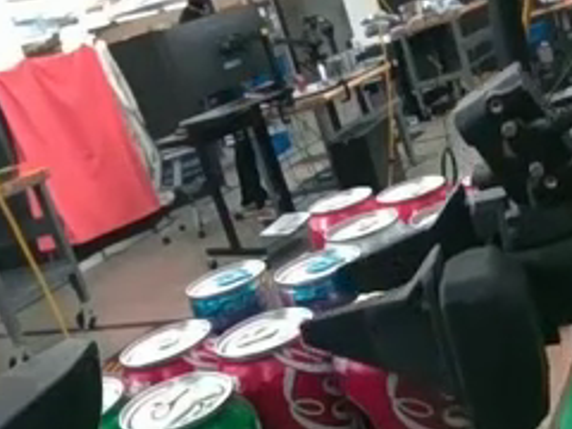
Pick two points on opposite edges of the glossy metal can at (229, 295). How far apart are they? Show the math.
True span ≈ 4.7 cm
Endpoints: (192, 314), (262, 279)
Span in pixels = √((262 - 192)² + (314 - 279)²) = 78 px
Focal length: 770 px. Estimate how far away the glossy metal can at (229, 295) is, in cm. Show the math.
Depth = focal length · true span / span in pixels = 770 · 4.7 / 78 = 46.4 cm
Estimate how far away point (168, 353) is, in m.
0.41
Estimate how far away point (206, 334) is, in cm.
42.6
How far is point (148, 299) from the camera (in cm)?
441.0
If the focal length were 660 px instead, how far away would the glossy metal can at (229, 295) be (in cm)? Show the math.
Depth = focal length · true span / span in pixels = 660 · 4.7 / 78 = 39.8 cm
